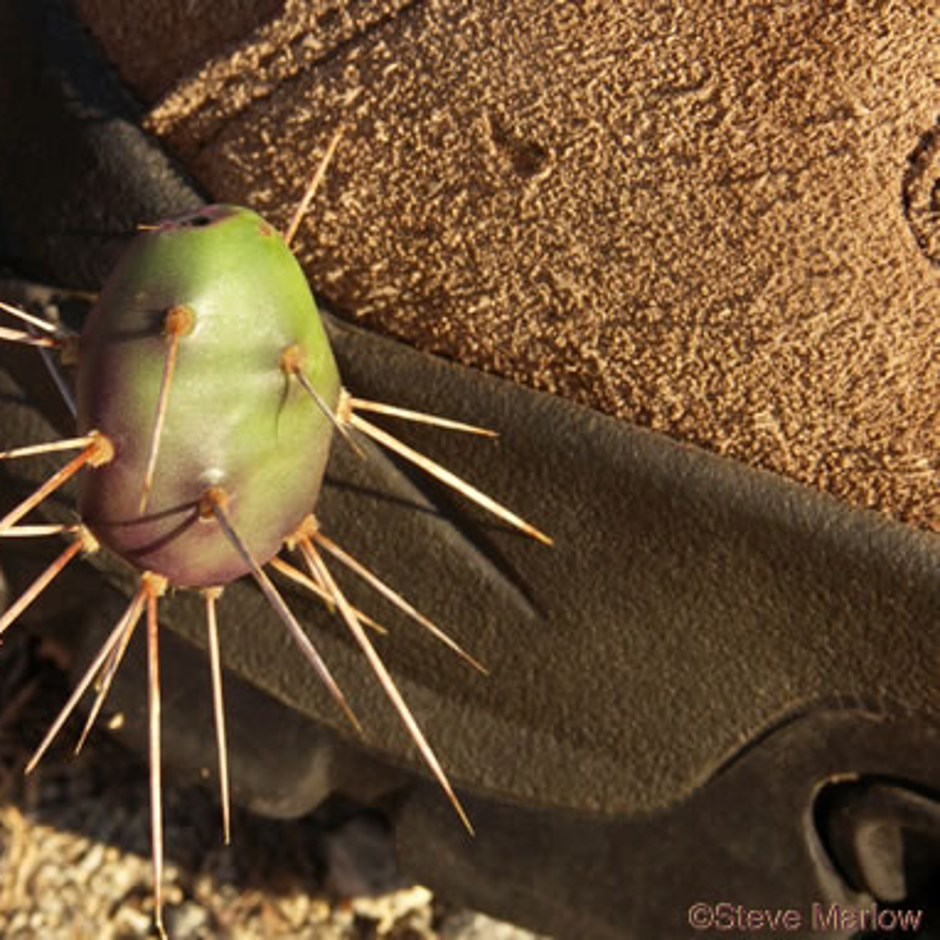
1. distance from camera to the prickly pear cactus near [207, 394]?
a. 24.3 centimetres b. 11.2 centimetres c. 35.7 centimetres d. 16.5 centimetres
d
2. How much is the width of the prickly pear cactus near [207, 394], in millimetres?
20 millimetres.
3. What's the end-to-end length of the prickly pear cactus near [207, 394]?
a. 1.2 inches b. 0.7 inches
a
